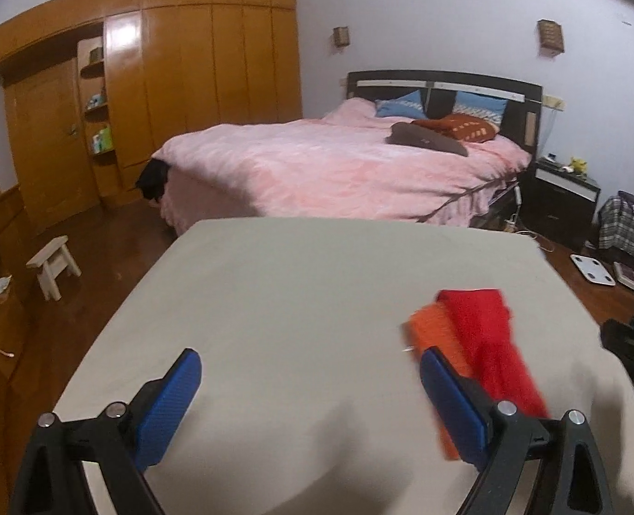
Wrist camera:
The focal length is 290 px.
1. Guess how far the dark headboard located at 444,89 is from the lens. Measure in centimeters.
183.1 centimeters
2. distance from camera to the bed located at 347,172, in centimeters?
64.1 centimeters
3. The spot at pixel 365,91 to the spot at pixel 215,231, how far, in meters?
2.646 meters
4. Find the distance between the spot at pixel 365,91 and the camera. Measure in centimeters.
242.6 centimeters
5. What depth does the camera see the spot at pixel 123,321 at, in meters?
0.250 meters
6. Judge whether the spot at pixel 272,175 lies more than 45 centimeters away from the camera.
yes
